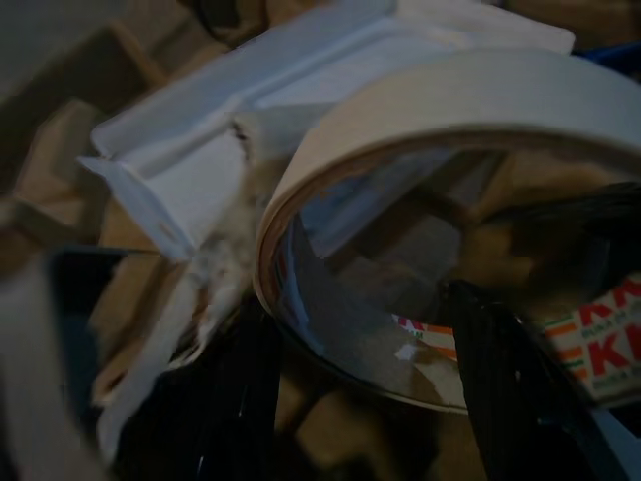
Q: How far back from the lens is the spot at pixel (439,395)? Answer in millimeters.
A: approx. 103 millimeters
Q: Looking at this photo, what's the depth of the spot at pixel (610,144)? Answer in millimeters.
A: approx. 57 millimeters
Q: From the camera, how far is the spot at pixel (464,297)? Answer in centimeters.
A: approx. 9.0 centimeters
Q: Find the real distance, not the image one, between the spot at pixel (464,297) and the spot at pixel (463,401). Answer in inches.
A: approx. 1.2 inches
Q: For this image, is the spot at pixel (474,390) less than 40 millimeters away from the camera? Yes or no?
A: no
